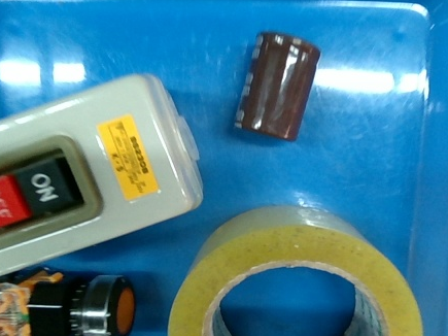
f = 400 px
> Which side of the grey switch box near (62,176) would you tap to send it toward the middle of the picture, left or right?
Left
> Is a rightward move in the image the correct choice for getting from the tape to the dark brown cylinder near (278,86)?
No
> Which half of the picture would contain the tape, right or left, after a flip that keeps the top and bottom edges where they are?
Left
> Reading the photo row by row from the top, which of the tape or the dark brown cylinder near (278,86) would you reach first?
The dark brown cylinder
